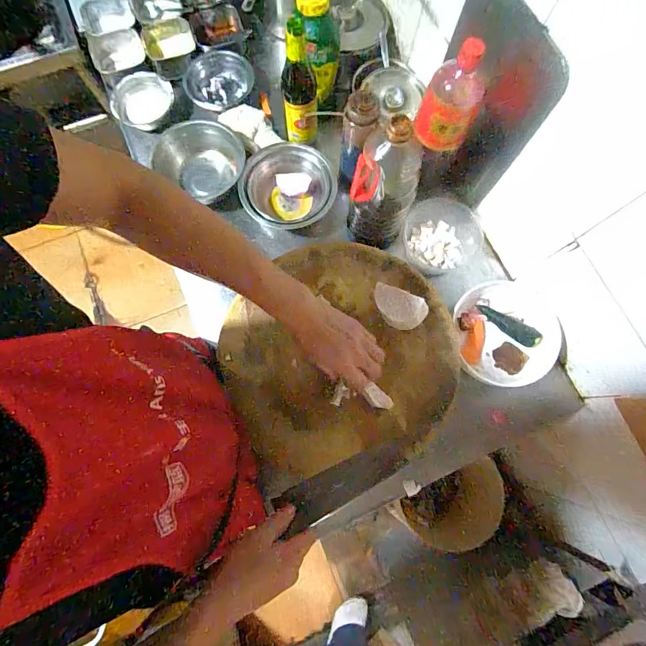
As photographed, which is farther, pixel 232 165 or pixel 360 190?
pixel 232 165

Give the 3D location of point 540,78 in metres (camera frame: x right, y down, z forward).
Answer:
(0.294, -0.331, 0.503)

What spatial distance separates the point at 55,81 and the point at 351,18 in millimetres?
749

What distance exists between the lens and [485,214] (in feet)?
2.491

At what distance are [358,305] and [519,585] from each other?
77.8 cm

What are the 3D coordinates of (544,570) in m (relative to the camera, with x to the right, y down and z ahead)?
(0.505, 0.565, 0.849)

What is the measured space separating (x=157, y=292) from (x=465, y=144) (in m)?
1.583

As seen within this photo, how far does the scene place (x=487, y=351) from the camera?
2.294 feet

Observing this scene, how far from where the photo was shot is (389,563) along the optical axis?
133.9cm

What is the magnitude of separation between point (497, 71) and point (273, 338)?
0.507 m

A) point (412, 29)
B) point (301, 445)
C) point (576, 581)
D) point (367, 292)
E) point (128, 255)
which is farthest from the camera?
point (128, 255)

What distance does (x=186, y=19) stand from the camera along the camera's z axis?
2.864 ft

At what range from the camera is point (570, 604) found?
0.757 meters

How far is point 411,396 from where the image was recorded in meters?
0.593

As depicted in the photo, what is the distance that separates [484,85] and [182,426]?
0.597 metres

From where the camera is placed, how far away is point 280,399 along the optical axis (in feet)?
1.957

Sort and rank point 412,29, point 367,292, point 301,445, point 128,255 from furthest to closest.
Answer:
1. point 128,255
2. point 412,29
3. point 367,292
4. point 301,445

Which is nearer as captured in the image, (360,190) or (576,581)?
(360,190)

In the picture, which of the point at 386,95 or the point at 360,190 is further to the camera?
the point at 386,95

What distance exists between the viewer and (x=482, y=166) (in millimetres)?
655

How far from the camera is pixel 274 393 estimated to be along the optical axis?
23.58 inches

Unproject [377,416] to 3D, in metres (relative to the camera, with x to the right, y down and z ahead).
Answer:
(0.086, 0.147, 0.585)

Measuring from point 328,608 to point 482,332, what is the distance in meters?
1.223
